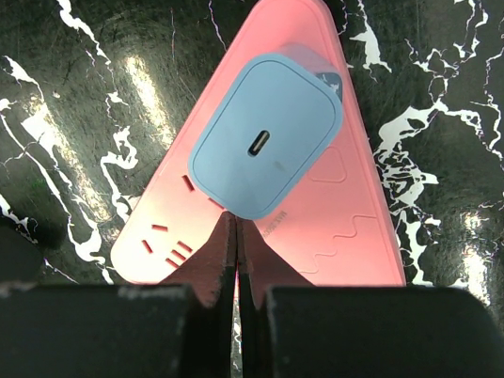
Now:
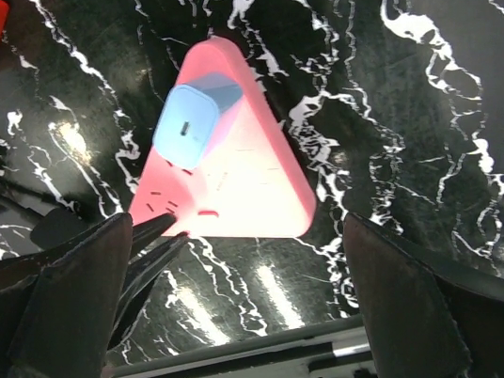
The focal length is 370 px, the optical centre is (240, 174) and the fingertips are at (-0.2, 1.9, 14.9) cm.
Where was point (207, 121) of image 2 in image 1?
[314, 133]
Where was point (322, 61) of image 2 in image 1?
[451, 56]
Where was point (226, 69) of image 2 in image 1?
[320, 43]
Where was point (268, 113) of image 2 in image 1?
[362, 126]
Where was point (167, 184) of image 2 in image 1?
[180, 216]
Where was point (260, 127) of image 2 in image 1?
[358, 148]
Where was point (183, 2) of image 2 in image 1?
out of view
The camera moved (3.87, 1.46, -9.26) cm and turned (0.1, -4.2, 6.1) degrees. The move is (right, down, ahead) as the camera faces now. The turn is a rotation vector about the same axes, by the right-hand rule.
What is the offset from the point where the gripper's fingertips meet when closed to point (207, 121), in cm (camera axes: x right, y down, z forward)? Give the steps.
Same point in image 1: (314, 133)
Lens distortion: small
Corrected for the turn = (314, 133) rotated by (-0.1, 4.2, -6.1) degrees = (338, 124)
Disparity in x = 338 − 207 = 131 px
Pixels from centre = 338 − 240 = 98 px
Depth = (focal length × move right − pixels from centre × move ahead) ÷ disparity = (370 × 3.87 − 98 × (-9.26)) ÷ 131 = (1431.9 − (-907.48)) ÷ 131 = 2339.38 ÷ 131 = 17.9 cm
Right of the camera = (x − centre x) × depth ÷ focal length = (207 − 240) × 17.9 ÷ 370 = -1.6 cm
Down from the camera = (y − centre y) × depth ÷ focal length = (121 − 174) × 17.9 ÷ 370 = -2.6 cm
Offset = (right, down, depth) − fingertips = (-1.6, -2.6, 17.9) − (-0.2, 1.9, 14.9) = (-1.4, -4.5, 3.0) cm
Would closing now pinch that exact spot? no
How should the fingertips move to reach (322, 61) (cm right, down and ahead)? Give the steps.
Same point in image 1: (451, 56)
Lens distortion: small
Corrected for the turn = (451, 56) rotated by (-0.1, 4.2, -6.1) degrees = (474, 27)
Disparity in x = 474 − 322 = 152 px
Pixels from centre = 474 − 240 = 234 px
Depth = (focal length × move right − pixels from centre × move ahead) ÷ disparity = (370 × 3.87 − 234 × (-9.26)) ÷ 152 = (1431.9 − (-2166.84)) ÷ 152 = 3598.74 ÷ 152 = 23.7 cm
Right of the camera = (x − centre x) × depth ÷ focal length = (322 − 240) × 23.7 ÷ 370 = 5.3 cm
Down from the camera = (y − centre y) × depth ÷ focal length = (61 − 174) × 23.7 ÷ 370 = -7.2 cm
Offset = (right, down, depth) − fingertips = (5.3, -7.2, 23.7) − (-0.2, 1.9, 14.9) = (5.5, -9.1, 8.8) cm
Would closing now pinch that exact spot? no
